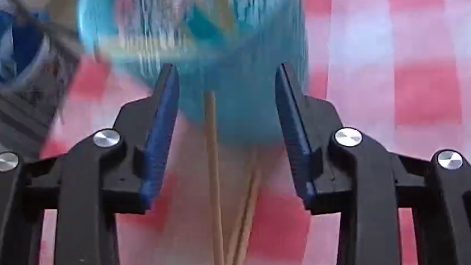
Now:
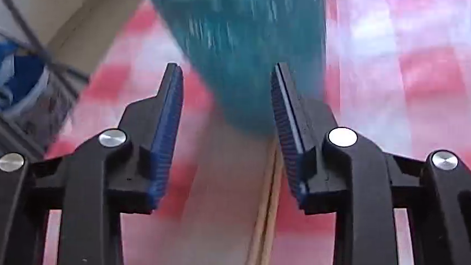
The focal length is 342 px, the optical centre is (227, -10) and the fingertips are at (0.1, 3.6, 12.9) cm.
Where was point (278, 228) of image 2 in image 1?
[254, 235]
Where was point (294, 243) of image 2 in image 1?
[270, 250]
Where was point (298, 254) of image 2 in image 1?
[274, 261]
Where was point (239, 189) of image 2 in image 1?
[222, 194]
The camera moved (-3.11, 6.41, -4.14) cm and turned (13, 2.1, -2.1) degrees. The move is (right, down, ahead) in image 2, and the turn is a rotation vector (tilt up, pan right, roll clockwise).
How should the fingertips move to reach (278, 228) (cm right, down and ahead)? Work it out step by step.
Same point in image 1: (254, 235)
Lens distortion: too large to triangulate
Depth by eye ≈ 19.5 cm
Right of the camera ≈ 3.5 cm
Down from the camera ≈ 16.6 cm
Offset = (right, down, depth) − fingertips = (3.5, 16.6, 19.5) − (0.1, 3.6, 12.9) = (3.4, 13.0, 6.6) cm
Between the fingers? no
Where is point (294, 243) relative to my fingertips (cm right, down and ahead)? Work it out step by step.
Same point in image 1: (270, 250)
Lens distortion: too large to triangulate
Depth by eye ≈ 18.2 cm
Right of the camera ≈ 4.5 cm
Down from the camera ≈ 17.2 cm
Offset = (right, down, depth) − fingertips = (4.5, 17.2, 18.2) − (0.1, 3.6, 12.9) = (4.4, 13.6, 5.3) cm
Between the fingers? no
